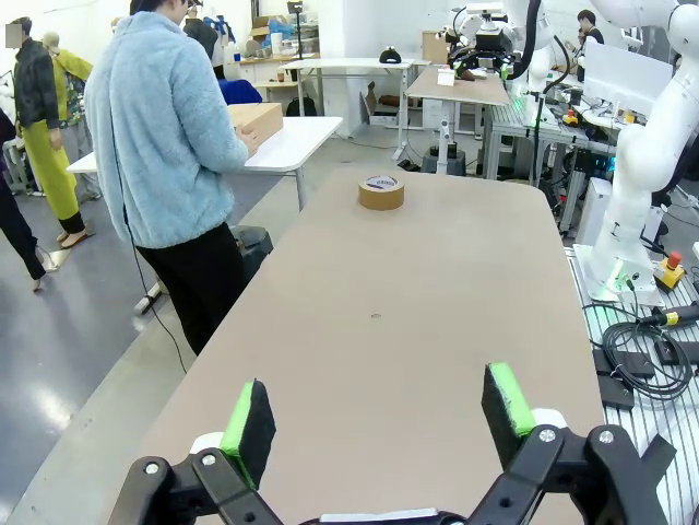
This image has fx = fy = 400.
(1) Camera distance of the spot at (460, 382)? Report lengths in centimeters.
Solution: 51.2
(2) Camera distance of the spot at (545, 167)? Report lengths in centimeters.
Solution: 278.4
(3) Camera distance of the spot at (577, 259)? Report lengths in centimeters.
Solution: 95.6
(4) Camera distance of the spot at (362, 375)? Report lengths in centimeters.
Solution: 53.2
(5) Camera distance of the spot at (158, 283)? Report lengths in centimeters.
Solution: 210.8
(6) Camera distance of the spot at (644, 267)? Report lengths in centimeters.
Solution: 79.8
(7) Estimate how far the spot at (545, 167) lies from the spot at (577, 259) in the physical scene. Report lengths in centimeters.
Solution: 219.0
